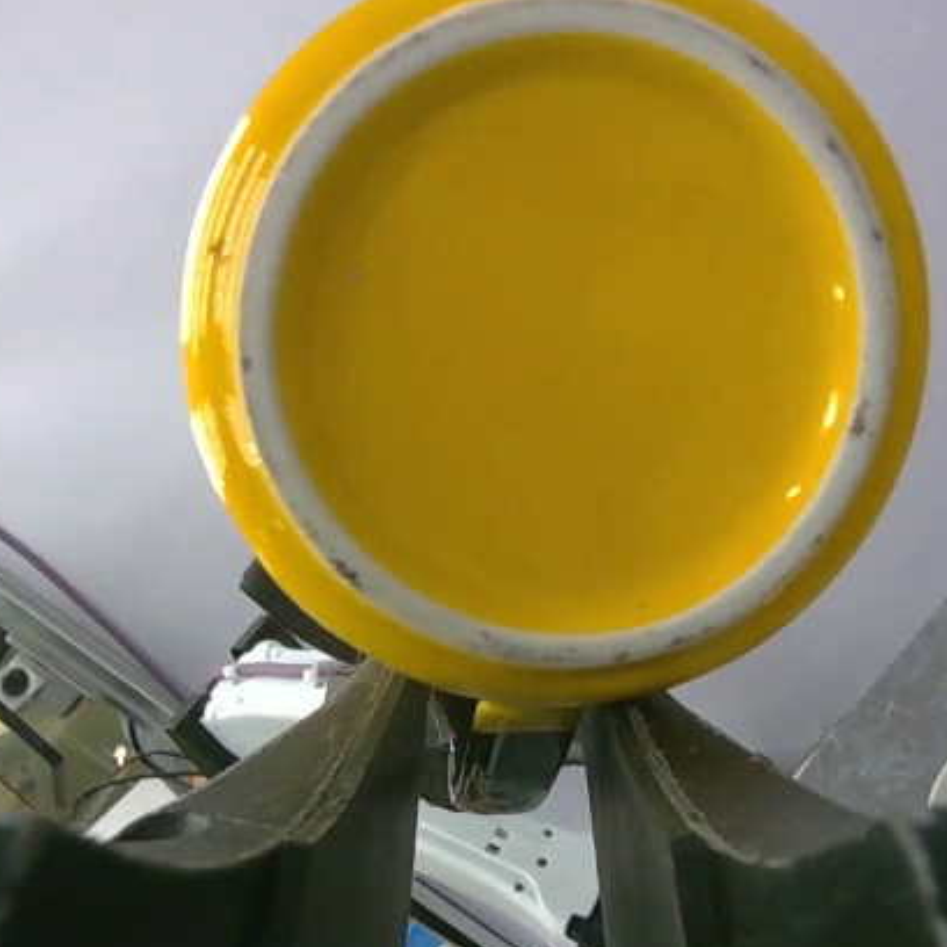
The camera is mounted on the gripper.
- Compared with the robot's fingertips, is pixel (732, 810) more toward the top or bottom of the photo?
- bottom
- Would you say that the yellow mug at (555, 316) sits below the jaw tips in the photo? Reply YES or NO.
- NO
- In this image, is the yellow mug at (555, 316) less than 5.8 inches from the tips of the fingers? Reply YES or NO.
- YES
